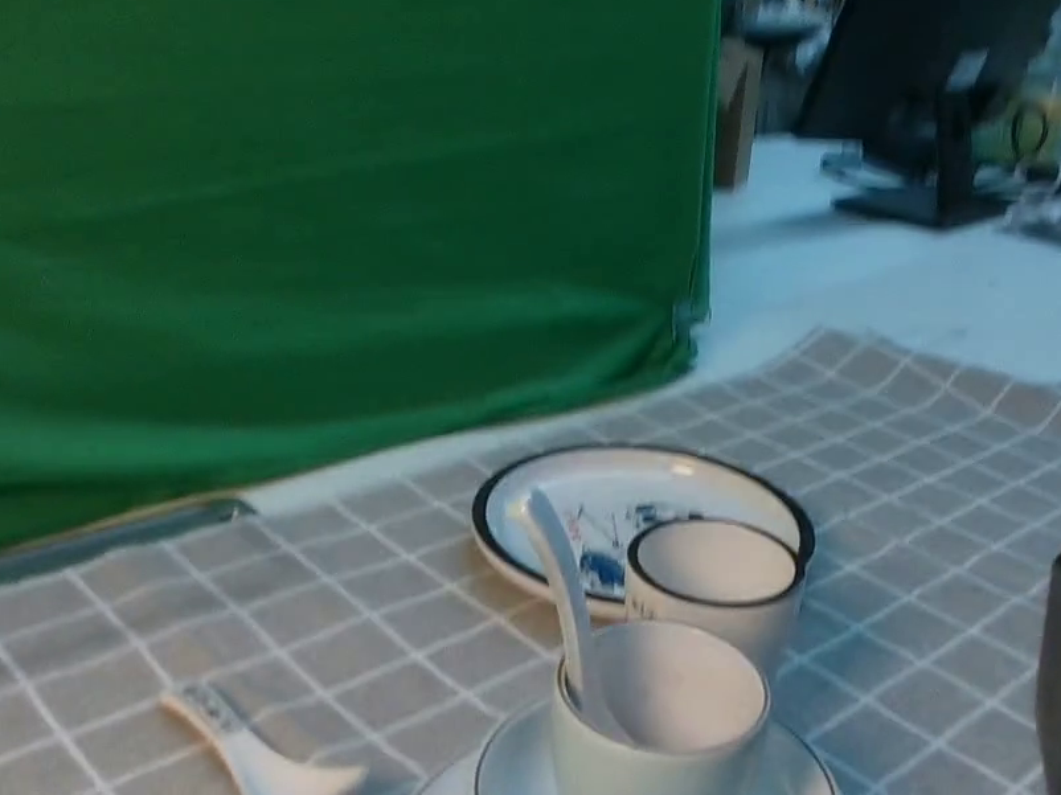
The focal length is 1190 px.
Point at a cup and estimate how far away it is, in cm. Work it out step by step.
Pixel: (684, 687)
Edge pixels: (552, 707), (769, 707)
Apparent size = 769 − 552 = 217 px
Physical size ≈ 7.2 cm
Distance from the camera = focal length × physical size ÷ apparent size = 1190 × 7.2 ÷ 217 = 39.5 cm
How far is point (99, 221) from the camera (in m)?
0.609
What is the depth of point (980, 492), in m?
0.804
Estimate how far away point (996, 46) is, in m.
1.722
